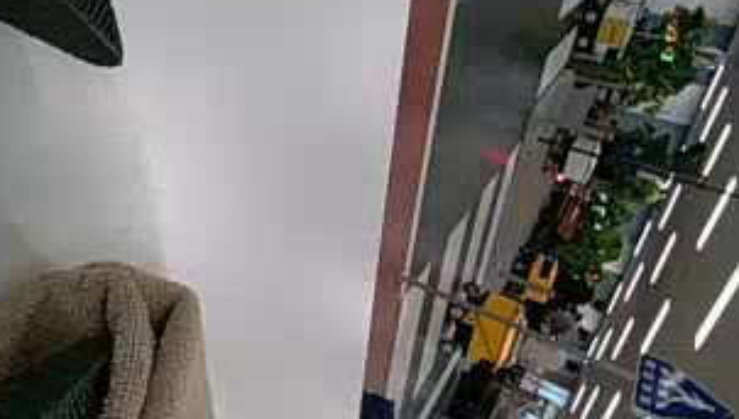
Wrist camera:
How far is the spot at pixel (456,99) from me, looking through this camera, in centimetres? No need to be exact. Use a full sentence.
Measured from the camera, the spot at pixel (456,99) is 342 cm away.

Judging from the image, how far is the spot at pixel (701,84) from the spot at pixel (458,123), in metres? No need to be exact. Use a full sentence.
The 3D distance between the spot at pixel (701,84) and the spot at pixel (458,123) comes to 6.89 m.

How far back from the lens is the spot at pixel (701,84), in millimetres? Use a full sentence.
From where the picture was taken, the spot at pixel (701,84) is about 8612 mm away.

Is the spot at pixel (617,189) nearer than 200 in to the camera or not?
no

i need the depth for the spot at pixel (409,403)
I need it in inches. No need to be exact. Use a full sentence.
The distance between the lens and the spot at pixel (409,403) is 207 in.

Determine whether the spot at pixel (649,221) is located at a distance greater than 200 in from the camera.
yes

